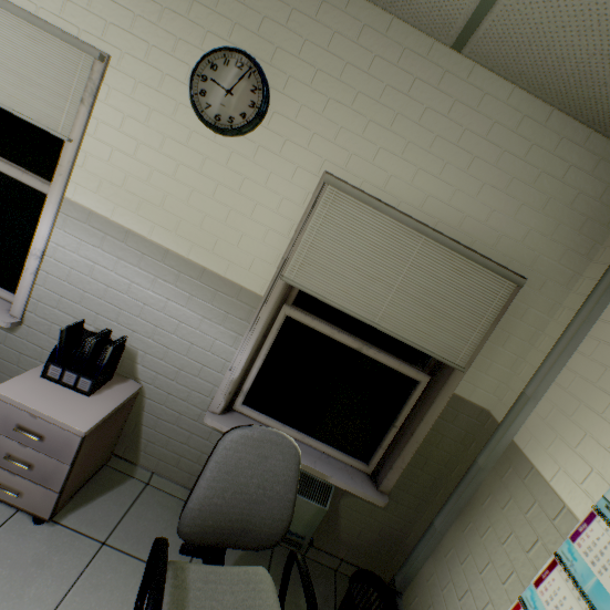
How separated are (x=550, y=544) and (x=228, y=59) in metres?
2.80

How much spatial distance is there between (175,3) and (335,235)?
151 cm

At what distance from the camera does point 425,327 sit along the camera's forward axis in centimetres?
213

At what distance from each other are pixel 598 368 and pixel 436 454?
1.14 metres

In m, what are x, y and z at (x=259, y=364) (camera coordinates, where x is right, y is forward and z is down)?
(-0.31, 2.45, 0.41)

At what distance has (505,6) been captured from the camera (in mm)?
1393

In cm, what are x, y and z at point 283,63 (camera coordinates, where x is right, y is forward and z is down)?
(-11, 194, -133)

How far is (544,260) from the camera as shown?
6.68 feet

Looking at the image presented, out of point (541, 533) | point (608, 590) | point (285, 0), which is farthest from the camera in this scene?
point (285, 0)

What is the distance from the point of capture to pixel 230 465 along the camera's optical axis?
1.62m

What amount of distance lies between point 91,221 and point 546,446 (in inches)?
112

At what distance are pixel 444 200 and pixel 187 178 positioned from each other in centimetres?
151

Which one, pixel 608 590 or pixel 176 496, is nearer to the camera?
pixel 608 590

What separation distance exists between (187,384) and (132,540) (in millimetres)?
944

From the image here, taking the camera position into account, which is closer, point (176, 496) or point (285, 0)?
point (285, 0)

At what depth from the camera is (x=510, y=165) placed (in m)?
1.94

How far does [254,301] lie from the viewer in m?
2.25

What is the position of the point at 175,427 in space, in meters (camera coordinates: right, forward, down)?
(-0.88, 2.49, 0.84)

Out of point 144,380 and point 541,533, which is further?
point 144,380

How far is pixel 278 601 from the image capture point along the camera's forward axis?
1638mm

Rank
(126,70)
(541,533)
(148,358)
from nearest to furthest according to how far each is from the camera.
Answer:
1. (541,533)
2. (126,70)
3. (148,358)

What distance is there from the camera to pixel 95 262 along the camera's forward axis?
2.29 m

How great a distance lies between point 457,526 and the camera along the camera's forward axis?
6.76 ft
